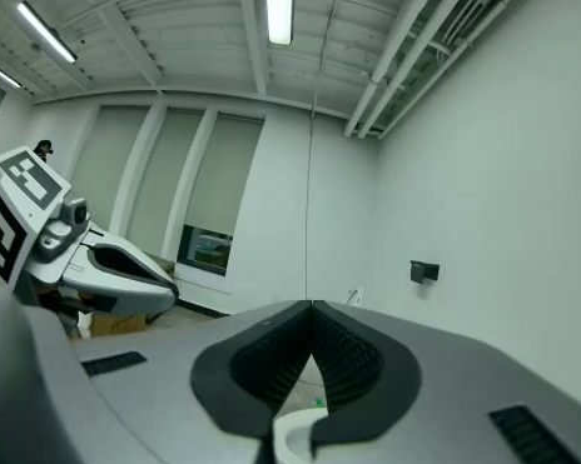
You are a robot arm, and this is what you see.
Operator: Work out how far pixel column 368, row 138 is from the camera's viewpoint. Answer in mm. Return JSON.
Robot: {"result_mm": 2369}
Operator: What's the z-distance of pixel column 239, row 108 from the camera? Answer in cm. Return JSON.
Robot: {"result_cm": 247.9}
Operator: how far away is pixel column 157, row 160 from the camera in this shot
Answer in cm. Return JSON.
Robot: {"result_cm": 264.1}
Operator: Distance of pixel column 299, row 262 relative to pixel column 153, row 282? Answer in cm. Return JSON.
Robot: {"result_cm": 217.5}
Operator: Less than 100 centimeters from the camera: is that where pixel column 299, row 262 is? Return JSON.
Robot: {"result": false}
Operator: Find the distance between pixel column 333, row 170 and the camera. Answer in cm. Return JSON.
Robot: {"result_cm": 235.6}
